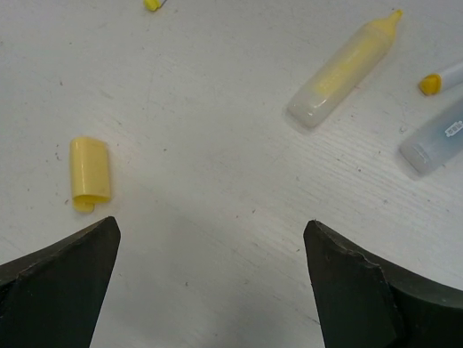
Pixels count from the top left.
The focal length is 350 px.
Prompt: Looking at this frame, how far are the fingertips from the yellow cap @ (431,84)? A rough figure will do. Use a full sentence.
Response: Distance from the claw tips to the yellow cap @ (431,84) is estimated at 0.17 m.

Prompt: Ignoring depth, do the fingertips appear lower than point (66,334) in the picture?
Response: No.

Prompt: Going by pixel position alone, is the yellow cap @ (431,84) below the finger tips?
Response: No.

